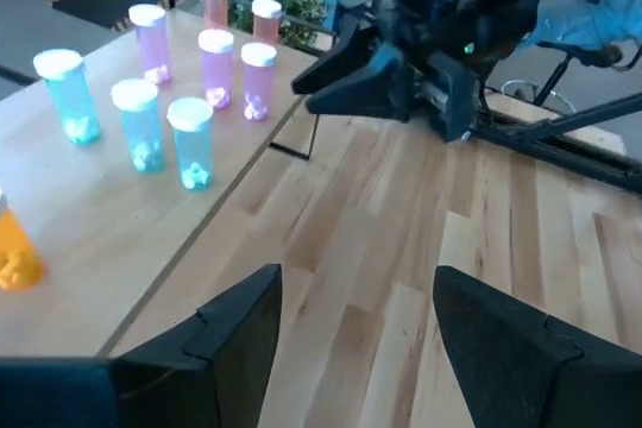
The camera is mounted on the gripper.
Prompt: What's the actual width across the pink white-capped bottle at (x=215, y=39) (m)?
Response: 0.024 m, roughly.

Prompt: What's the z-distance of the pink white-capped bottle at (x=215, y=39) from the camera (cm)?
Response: It's 30.5 cm away.

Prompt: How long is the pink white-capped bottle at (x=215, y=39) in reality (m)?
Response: Around 0.065 m, longest side.

